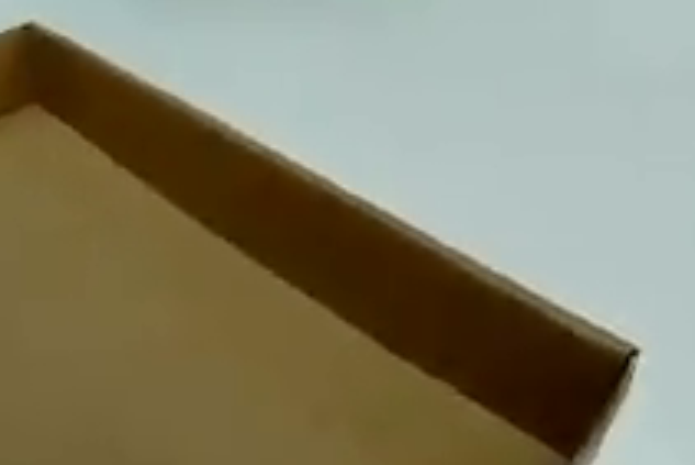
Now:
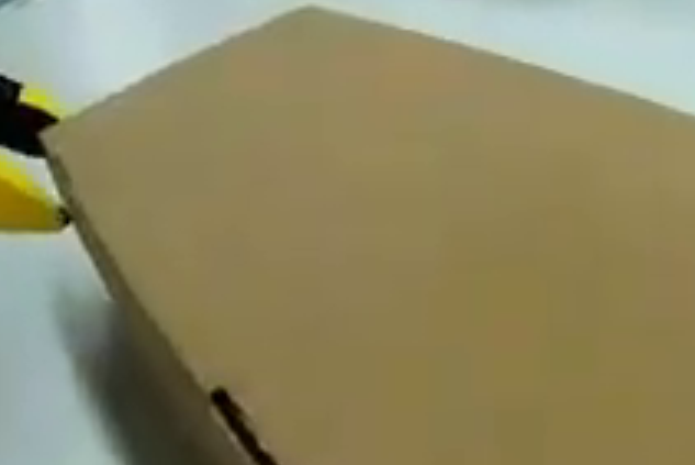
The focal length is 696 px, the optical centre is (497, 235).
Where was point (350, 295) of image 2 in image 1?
out of view
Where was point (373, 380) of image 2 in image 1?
out of view
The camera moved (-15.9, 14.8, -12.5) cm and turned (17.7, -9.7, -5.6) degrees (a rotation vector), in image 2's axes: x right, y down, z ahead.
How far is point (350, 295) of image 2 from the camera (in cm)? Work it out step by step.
Match in image 1: out of view, so can't triangulate
Estimated depth ~ 14.4 cm
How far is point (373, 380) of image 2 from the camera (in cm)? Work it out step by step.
Match in image 1: out of view, so can't triangulate
Estimated depth ~ 12.5 cm
